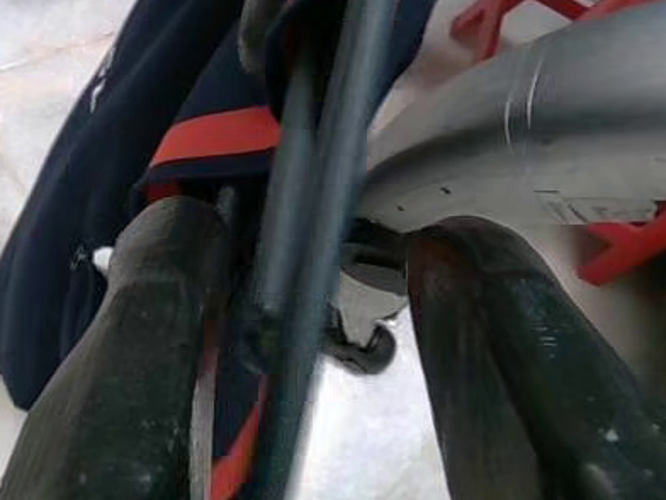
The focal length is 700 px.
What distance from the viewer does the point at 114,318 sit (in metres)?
0.07

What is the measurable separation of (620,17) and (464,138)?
9.5 cm

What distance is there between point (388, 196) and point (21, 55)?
0.61m

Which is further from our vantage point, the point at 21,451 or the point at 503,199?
the point at 503,199

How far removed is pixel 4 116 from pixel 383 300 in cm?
53.4

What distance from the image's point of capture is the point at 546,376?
66 millimetres

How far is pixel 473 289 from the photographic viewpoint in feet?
0.26

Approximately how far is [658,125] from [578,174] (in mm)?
48

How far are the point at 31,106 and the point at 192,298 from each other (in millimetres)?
847

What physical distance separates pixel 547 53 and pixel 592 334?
0.30m

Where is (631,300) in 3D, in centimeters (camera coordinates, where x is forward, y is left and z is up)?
(104.9, -43.0, -7.1)

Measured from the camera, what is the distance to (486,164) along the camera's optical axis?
377mm

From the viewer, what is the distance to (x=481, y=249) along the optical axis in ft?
0.28

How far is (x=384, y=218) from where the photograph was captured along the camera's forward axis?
1.533 feet

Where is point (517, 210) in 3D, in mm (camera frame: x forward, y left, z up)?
(397, -103, 23)

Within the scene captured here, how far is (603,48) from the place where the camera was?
32.4 centimetres

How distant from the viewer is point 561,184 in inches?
14.14

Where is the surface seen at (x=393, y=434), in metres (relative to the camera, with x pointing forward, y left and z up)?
(0.839, -0.070, -0.218)

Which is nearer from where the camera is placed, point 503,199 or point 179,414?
point 179,414

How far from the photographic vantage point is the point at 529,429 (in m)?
0.06
